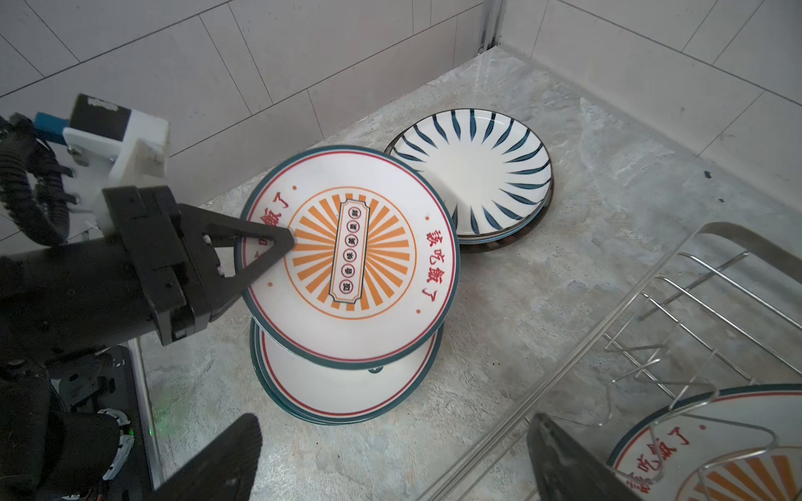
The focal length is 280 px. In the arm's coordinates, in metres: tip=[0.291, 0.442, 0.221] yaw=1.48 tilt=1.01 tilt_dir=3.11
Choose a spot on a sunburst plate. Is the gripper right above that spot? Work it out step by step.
Sunburst plate: at (381, 268)
Going straight down, the gripper lands at: (410, 442)
Offset right in the image: about -0.019 m
Offset up in the image: about 0.125 m
Image right, in the arm's axes = (cos(yaw), sin(yaw)) = (cos(1.48), sin(1.48)) = (0.091, 0.996)
Image up, in the arm's axes = (-sin(yaw), cos(yaw)) = (-0.996, 0.091)
Move = offset right * image right + offset up * image up = -0.019 * (0.091, 0.996) + 0.125 * (-0.996, 0.091) = (-0.126, -0.008) m
New position = tip + move = (0.291, 0.442) + (-0.126, -0.008) = (0.165, 0.434) m
Distance to move = sqrt((-0.126)^2 + (-0.008)^2) = 0.126 m
Lined up (within 0.02 m)? 0.126 >= 0.02, so no
